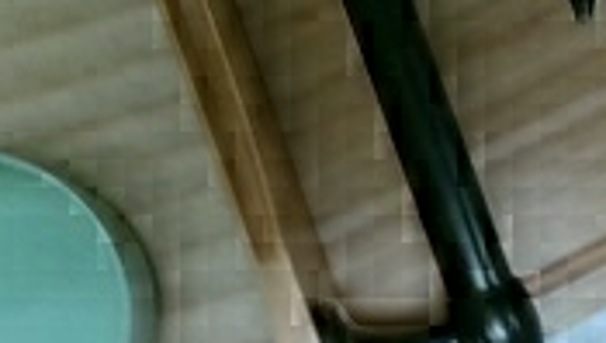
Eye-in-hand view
Prompt: From this vantage point, how far off is pixel (133, 199)?
Response: 40.2 cm.

Prompt: the depth at pixel (22, 237)?
Response: 40.1 cm.

Prompt: How much farther from the camera is pixel (382, 323) than pixel (448, 323)?
Response: 7.1 cm.

Prompt: Where along the depth axis is pixel (586, 81), counting from the camera?
Response: 40.4 cm.

Prompt: what is distance of pixel (230, 39) to the camera
Response: 36.1 cm.

Prompt: How much distance separates the camera from pixel (531, 285)?
Response: 40.1 cm.

